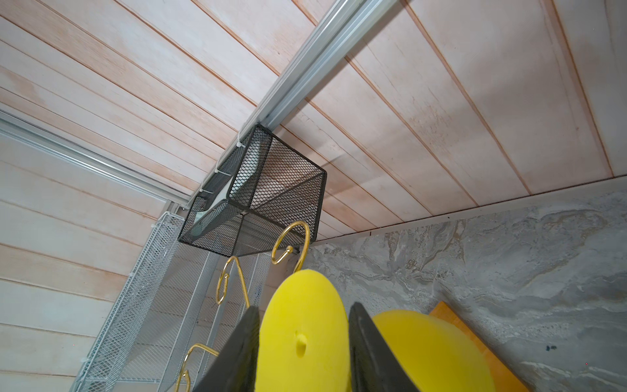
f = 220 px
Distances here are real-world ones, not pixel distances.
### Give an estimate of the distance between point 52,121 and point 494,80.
About 30.1 in.

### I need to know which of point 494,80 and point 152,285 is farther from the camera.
Point 152,285.

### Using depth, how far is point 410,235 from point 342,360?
About 17.7 in.

